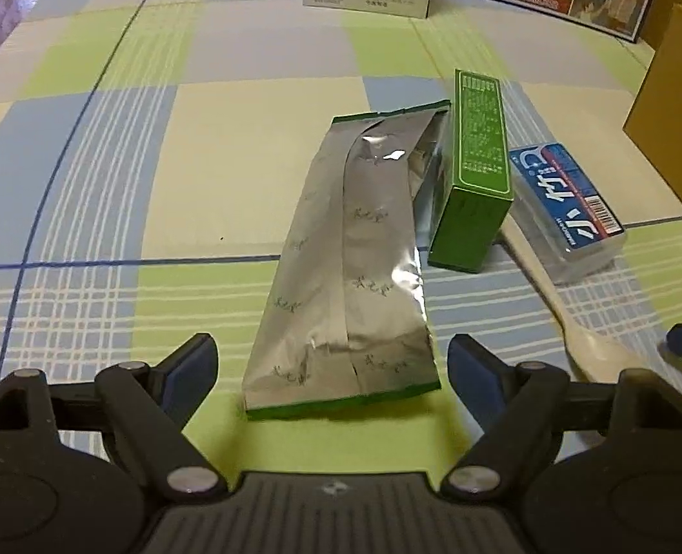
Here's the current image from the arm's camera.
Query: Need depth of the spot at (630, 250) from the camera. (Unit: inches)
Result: 11.0 inches
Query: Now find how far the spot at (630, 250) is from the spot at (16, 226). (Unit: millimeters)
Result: 390 millimeters
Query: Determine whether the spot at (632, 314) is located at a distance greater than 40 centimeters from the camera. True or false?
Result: False
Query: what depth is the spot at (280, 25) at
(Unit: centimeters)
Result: 40.9 centimeters
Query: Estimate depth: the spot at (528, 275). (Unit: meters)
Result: 0.261 meters
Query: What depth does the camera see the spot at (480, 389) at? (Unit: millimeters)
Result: 117 millimeters
